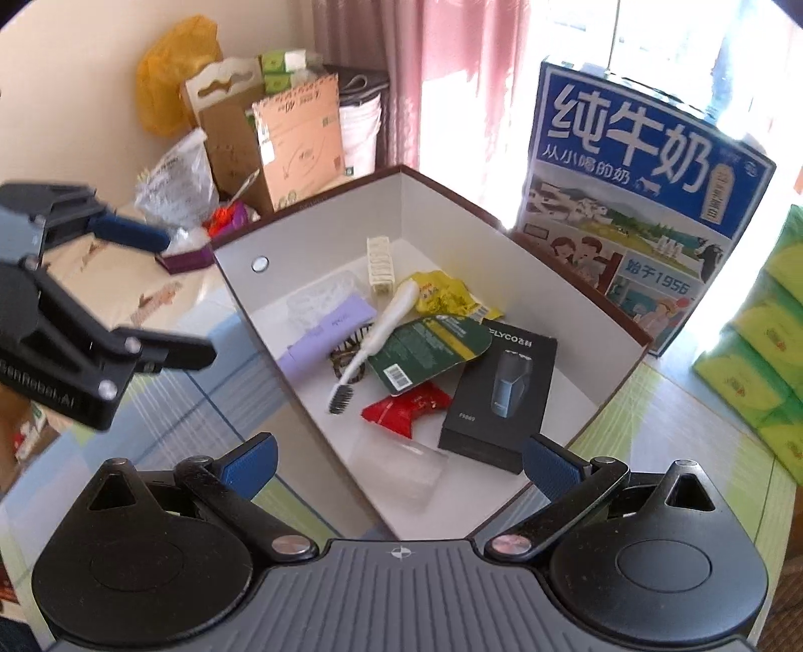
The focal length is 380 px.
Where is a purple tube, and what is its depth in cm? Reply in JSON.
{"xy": [355, 311], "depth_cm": 35.8}
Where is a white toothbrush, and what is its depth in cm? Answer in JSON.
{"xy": [405, 297], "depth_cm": 37.8}
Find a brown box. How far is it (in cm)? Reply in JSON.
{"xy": [296, 123], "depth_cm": 96.8}
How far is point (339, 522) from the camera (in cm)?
29.0
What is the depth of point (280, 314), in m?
0.420
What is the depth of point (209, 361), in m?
0.159
